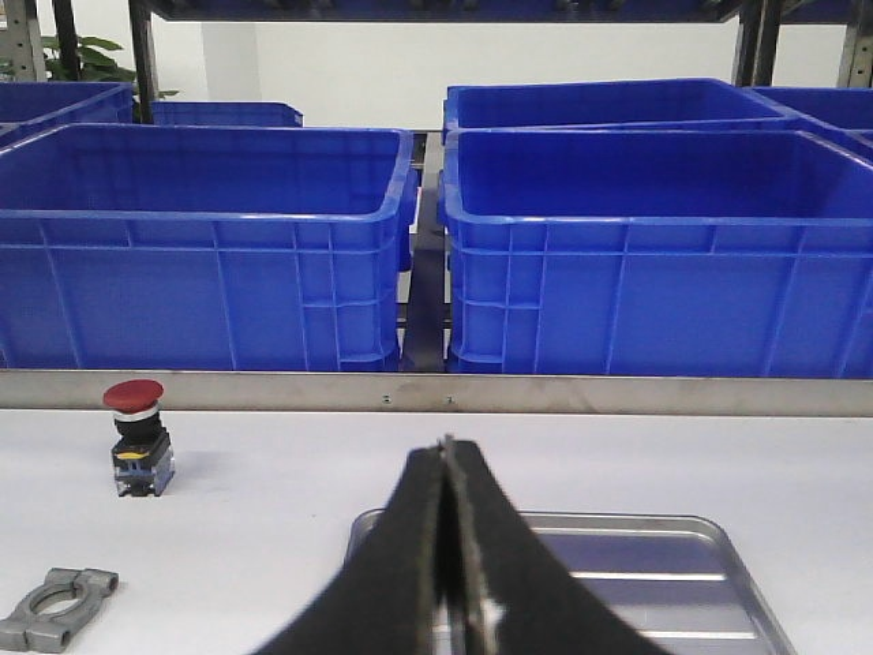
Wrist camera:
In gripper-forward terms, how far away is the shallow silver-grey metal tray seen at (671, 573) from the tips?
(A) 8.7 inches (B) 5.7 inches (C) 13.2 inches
(A)
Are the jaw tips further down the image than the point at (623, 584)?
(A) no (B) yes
(A)
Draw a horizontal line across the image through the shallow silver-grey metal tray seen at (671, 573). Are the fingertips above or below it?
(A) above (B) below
(A)
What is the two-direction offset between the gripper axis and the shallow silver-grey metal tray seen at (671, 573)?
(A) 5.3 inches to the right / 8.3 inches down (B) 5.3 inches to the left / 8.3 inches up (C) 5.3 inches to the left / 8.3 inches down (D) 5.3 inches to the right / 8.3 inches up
(A)
